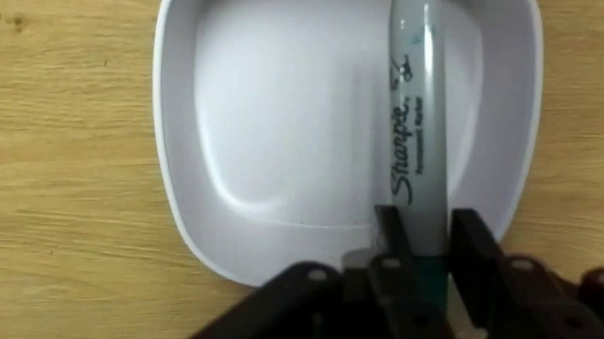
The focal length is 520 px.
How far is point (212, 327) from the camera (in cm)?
10.6
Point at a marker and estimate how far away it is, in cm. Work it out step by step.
Location: (417, 35)
Endpoints: (390, 143), (445, 142)
Span in the image = sqrt((445 - 390)**2 + (143 - 142)**2) = 55 px
True span ~ 1.7 cm
Distance = focal length * true span / span in the image = 520 * 1.7 / 55 = 16.1 cm
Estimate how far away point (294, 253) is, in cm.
32.9
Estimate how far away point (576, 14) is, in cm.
29.2
